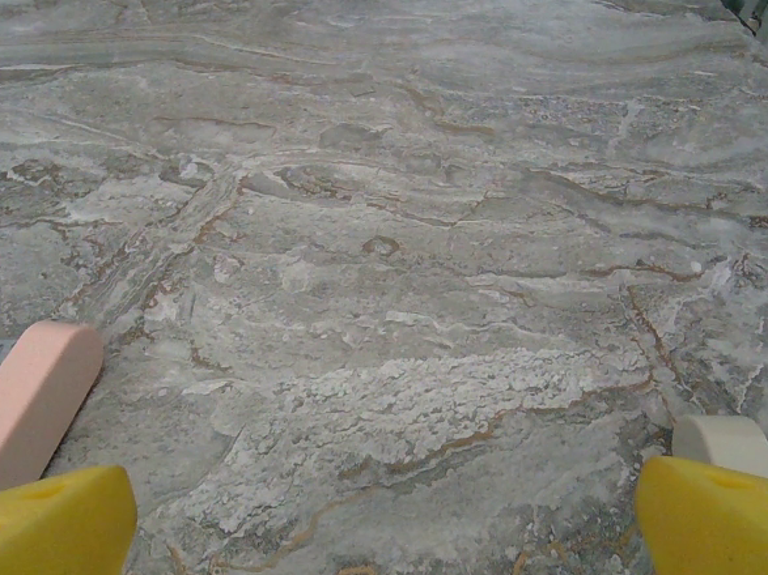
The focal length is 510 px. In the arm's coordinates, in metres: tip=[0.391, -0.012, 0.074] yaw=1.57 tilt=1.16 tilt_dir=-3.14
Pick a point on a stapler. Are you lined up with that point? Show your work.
Stapler: pixel (25, 387)
Spot straight below the gripper: (389, 564)
Error right in the picture ≈ -0.104 m
Error up in the picture ≈ 0.041 m
Picture right, in the arm's axes = (cos(yaw), sin(yaw)) = (cos(1.57), sin(1.57)) = (0.001, 1.000)
Picture up, in the arm's axes = (-sin(yaw), cos(yaw)) = (-1.000, 0.001)
Move = error right · picture right + error up · picture up = -0.104 · (0.001, 1.000) + 0.041 · (-1.000, 0.001) = (-0.041, -0.104) m
Goal = tip + move = (0.391, -0.012) + (-0.041, -0.104) = (0.350, -0.116) m
Length of the move = √((-0.041)² + (-0.104)²) = 0.112 m
Lined up (within 0.02 m)? 0.112 ≥ 0.02, so no
